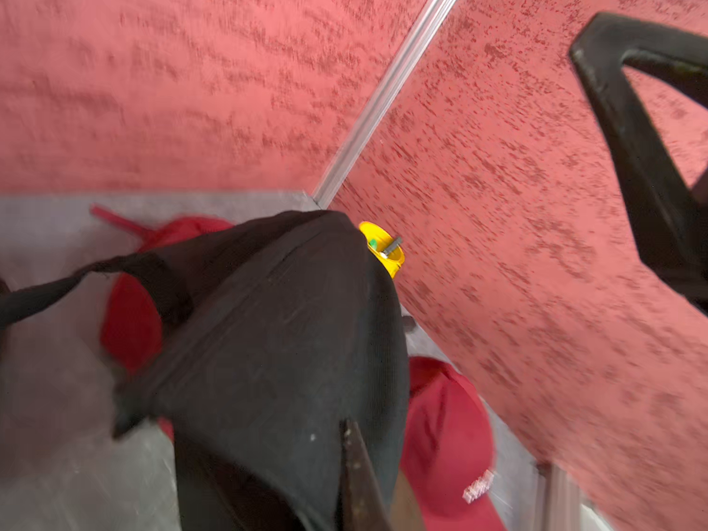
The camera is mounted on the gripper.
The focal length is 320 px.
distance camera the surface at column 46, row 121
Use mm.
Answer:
325
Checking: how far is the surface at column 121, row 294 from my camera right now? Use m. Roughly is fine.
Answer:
0.29
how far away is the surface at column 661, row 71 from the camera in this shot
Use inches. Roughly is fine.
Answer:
4
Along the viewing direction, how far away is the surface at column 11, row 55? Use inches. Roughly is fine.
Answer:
11
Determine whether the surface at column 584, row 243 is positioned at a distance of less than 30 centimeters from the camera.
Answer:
no
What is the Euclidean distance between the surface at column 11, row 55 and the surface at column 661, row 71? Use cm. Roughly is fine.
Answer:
46
